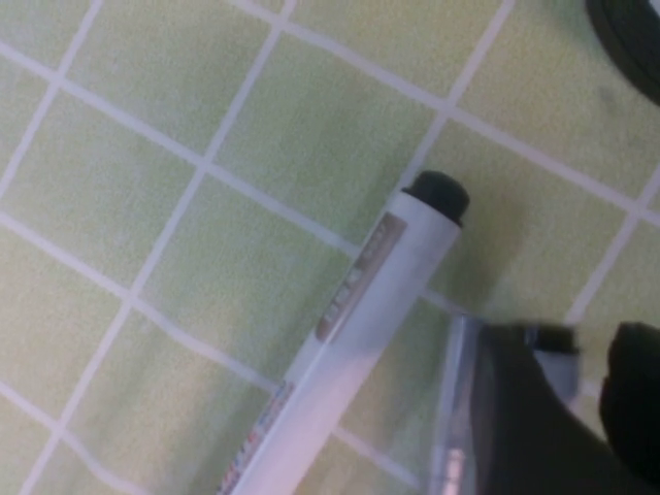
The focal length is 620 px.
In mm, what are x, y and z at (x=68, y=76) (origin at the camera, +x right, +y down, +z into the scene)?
(-70, -49, 174)

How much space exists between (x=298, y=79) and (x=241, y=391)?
0.081 metres

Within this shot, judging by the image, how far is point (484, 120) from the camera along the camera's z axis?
15.2cm

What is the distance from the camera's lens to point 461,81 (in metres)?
0.154

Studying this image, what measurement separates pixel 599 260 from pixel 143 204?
0.115m

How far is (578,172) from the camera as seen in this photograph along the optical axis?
0.486ft

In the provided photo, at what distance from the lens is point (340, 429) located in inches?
6.07

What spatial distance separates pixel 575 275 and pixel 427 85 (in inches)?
2.29

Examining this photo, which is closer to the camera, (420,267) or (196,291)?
(420,267)

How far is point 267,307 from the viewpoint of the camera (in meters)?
0.160

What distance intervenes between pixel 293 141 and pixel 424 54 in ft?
0.128

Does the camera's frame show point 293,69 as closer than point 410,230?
No

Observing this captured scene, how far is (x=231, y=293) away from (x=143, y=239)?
28mm

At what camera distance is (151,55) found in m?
0.169

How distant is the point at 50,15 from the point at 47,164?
0.042m

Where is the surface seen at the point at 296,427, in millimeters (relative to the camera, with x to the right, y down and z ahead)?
(-6, 40, 144)

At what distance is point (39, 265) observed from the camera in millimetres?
173

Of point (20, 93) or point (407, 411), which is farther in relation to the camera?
point (20, 93)

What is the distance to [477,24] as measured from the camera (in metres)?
0.153

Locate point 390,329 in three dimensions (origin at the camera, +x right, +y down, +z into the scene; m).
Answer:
(0.016, 0.017, 0.142)

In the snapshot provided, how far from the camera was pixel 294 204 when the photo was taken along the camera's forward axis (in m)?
0.160
